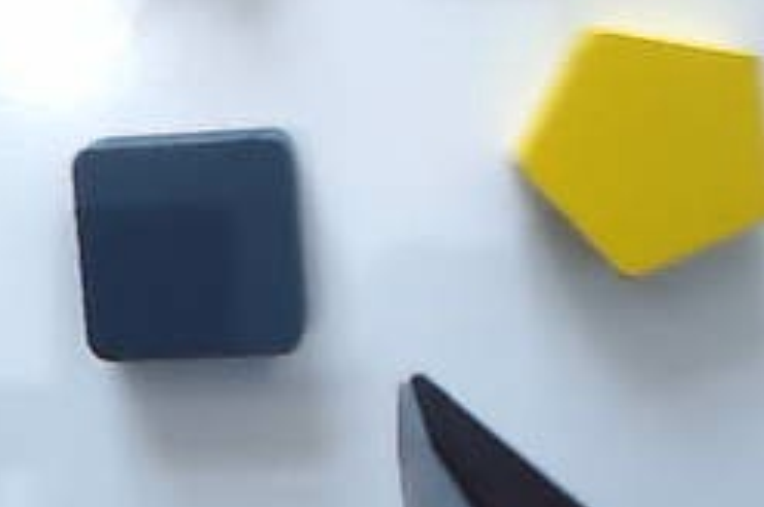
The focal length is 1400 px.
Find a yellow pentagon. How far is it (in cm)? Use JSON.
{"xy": [644, 146], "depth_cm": 19.5}
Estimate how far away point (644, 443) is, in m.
0.208
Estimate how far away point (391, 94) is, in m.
0.210
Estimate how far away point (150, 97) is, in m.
0.216
